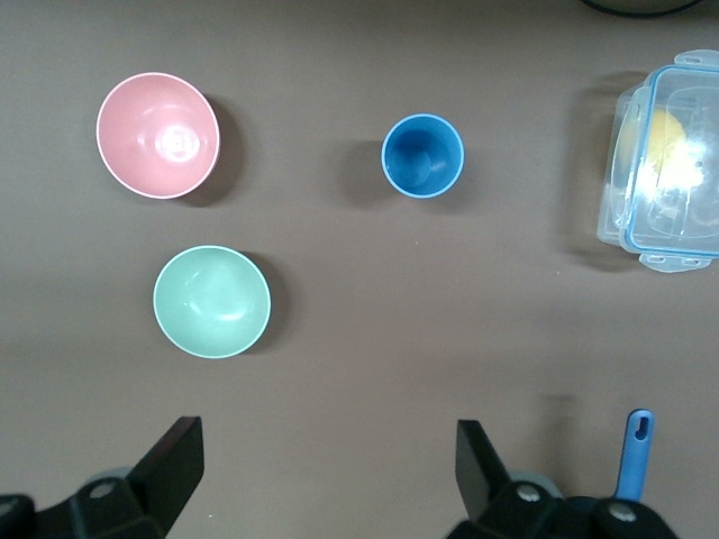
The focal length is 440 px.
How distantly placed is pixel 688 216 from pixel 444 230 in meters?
0.30

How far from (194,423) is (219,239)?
1.437 feet

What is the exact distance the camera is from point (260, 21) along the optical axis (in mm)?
515

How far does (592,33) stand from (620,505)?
1.943 ft

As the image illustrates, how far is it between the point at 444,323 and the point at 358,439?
198mm

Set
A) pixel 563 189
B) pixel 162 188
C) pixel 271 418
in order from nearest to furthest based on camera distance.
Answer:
pixel 162 188
pixel 563 189
pixel 271 418

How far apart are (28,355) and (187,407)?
217 mm

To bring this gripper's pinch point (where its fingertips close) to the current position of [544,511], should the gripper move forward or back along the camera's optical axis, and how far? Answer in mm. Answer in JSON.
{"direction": "back", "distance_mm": 67}

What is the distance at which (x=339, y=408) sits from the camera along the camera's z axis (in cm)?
58.9

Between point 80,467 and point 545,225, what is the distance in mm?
708

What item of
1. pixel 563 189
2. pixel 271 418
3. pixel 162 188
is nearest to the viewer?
pixel 162 188

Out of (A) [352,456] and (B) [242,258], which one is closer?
(B) [242,258]

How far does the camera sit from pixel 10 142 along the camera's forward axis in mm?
529

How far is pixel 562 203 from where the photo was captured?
55.4 centimetres

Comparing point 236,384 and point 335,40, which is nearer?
point 335,40

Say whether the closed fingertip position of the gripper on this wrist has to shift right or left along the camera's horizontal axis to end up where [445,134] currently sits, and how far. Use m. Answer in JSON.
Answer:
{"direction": "right", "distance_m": 0.098}

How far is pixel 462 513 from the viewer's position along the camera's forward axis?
0.62m

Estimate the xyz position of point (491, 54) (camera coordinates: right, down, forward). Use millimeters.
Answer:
(157, -264, 526)

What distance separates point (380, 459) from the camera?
60.1 cm

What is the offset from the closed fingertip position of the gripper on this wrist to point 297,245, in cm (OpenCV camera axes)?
(-7.2, -9.3, 39.2)

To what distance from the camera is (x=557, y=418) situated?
596mm

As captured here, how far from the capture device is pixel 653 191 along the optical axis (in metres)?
0.52

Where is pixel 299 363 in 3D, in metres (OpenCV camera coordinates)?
(-0.084, 0.123, 0.579)

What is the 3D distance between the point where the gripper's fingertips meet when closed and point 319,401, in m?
0.44

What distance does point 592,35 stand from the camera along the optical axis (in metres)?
0.53

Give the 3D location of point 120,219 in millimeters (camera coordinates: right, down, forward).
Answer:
(-306, -66, 547)

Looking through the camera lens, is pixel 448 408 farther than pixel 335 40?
Yes
